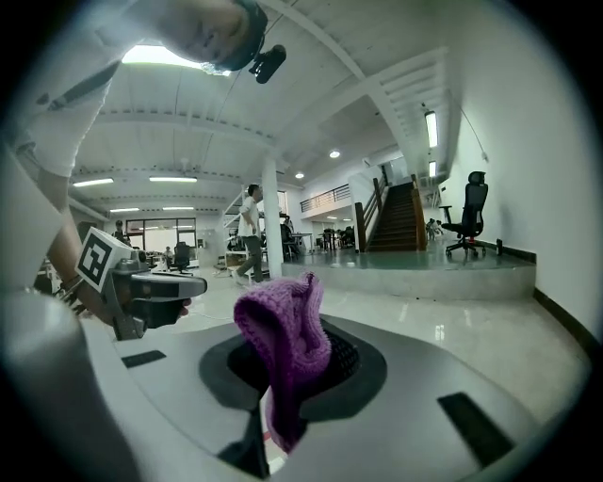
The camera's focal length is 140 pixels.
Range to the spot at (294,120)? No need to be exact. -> 2.07 m
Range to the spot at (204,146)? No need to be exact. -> 2.28 m
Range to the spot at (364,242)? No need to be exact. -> 3.35 m
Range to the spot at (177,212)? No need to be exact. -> 5.22 m
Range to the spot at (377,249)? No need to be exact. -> 3.20 m
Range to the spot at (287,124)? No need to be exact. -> 2.16 m
